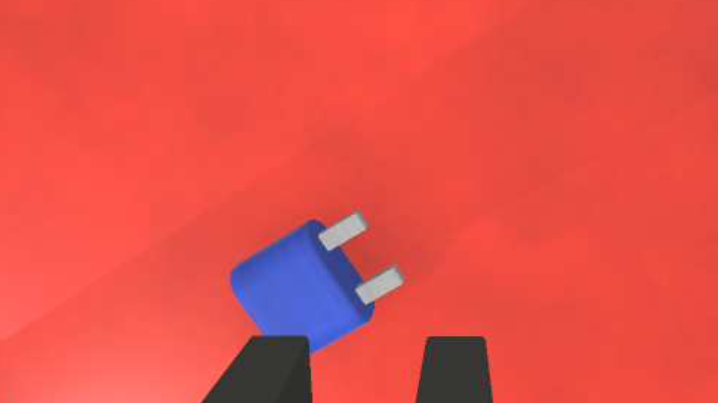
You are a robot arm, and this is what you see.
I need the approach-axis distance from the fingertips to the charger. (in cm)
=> approximately 14.0 centimeters
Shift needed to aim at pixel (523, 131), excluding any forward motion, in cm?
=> right 2.7 centimeters / up 0.4 centimeters
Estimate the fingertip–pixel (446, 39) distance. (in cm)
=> approximately 16.1 centimeters
